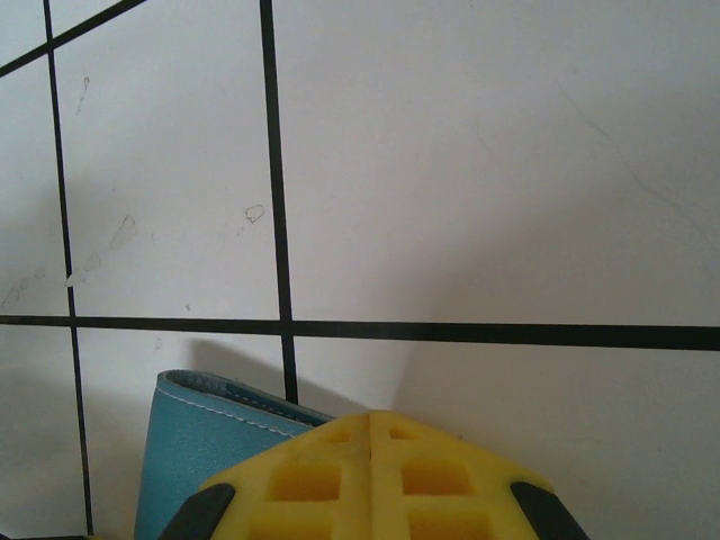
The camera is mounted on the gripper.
nearest pick (the spot at (201,352), the spot at (444,358)) = the spot at (444,358)
viewer distance to the spot at (413,342) = 10 centimetres
spatial distance the spot at (201,352) to the spot at (642,289) = 11 centimetres
the spot at (568,347) distance from viewpoint = 8 centimetres
straight-line distance the spot at (413,342) to the spot at (586,496) = 4 centimetres
the spot at (642,289) distance from lens = 8 centimetres
measured distance the spot at (444,358) to the spot at (591,273) = 3 centimetres
